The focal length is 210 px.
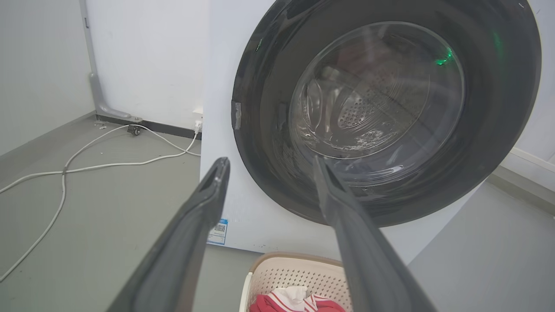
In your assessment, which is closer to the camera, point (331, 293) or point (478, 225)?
point (331, 293)

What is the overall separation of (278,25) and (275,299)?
58.5 cm

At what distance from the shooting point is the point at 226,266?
0.606m

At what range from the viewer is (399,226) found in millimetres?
536

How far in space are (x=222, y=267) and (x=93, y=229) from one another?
409 millimetres

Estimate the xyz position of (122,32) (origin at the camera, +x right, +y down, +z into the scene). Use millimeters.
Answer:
(-658, -504, 886)

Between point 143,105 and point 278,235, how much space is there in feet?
3.166

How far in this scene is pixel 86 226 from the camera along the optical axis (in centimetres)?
62.1

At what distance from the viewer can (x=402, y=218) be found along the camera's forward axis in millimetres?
467

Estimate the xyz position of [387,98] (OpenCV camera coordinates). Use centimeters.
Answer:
(21.7, -9.9, 41.2)

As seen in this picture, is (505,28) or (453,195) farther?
(453,195)

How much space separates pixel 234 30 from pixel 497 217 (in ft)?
4.911

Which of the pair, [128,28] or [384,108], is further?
[128,28]

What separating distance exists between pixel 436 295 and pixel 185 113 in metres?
1.247

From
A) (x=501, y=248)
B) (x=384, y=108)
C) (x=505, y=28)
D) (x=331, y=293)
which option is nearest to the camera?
(x=505, y=28)

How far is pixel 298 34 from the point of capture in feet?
1.034

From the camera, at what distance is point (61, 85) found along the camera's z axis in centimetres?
83.5

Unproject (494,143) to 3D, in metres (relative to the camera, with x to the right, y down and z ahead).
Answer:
(0.397, -0.010, 0.370)

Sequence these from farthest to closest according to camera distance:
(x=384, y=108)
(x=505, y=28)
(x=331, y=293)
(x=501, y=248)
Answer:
(x=501, y=248) → (x=331, y=293) → (x=384, y=108) → (x=505, y=28)

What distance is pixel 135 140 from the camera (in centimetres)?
104.6

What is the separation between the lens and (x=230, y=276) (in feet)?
1.912

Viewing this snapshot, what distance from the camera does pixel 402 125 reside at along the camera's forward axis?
1.429 ft

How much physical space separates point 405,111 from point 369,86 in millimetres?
93
